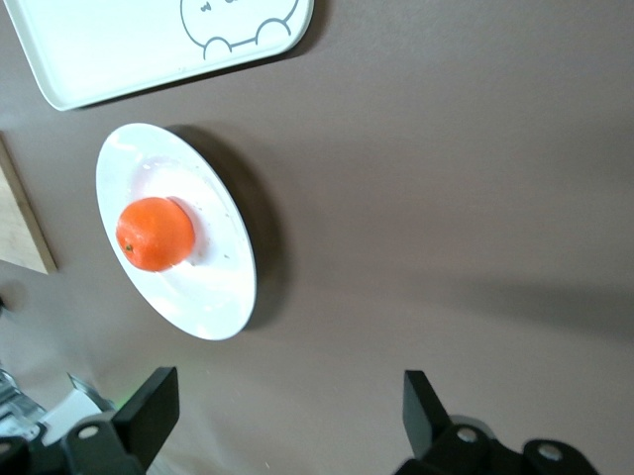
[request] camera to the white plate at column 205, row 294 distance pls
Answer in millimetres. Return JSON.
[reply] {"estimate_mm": 397}
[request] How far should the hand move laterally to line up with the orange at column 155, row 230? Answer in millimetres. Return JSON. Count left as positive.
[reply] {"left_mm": 134}
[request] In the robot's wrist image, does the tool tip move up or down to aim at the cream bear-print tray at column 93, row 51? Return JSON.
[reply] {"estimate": "up"}
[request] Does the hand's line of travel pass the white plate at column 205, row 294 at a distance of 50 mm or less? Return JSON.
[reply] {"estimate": false}
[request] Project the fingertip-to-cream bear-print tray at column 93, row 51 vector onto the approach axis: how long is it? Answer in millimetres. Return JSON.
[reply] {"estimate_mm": 230}
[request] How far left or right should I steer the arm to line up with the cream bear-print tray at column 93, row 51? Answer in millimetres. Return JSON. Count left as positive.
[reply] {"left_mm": 205}
